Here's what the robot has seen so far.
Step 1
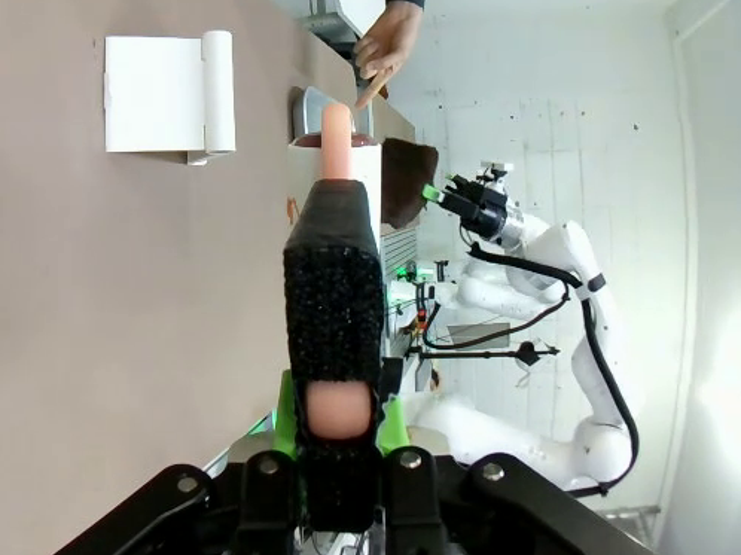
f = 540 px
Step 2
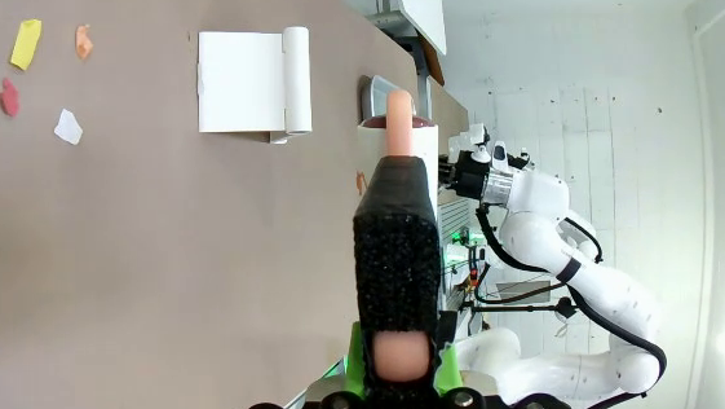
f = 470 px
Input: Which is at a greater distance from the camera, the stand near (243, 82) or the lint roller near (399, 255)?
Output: The stand
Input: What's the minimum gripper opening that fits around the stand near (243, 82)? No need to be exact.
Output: 4 in
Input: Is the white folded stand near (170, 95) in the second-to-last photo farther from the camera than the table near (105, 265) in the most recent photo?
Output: Yes
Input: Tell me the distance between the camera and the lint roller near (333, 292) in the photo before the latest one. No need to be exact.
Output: 4 in
